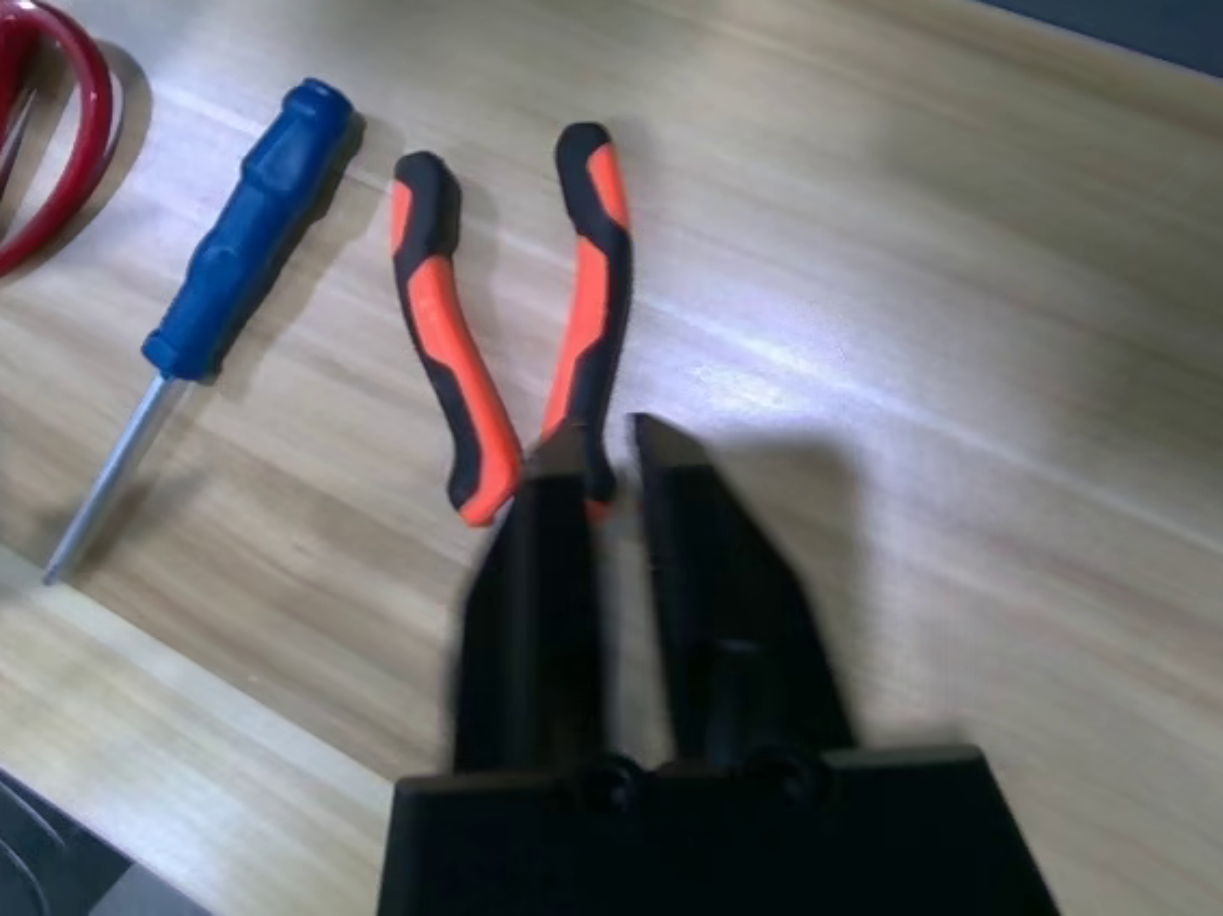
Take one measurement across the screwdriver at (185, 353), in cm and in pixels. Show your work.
True size ≈ 15.1 cm
Opposite edges: (70, 567), (331, 86)
Size in the image = sqrt((331 - 70)^2 + (567 - 86)^2) = 547 px
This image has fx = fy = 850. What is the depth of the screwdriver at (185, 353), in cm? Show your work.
Depth = focal length * true size / size in the image = 850 * 15.1 / 547 = 23.5 cm
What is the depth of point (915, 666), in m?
0.194
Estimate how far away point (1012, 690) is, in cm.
19.0
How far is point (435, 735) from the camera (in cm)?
21.6
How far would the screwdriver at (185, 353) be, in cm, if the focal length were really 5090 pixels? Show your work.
Depth = focal length * true size / size in the image = 5090 * 15.1 / 547 = 140.5 cm
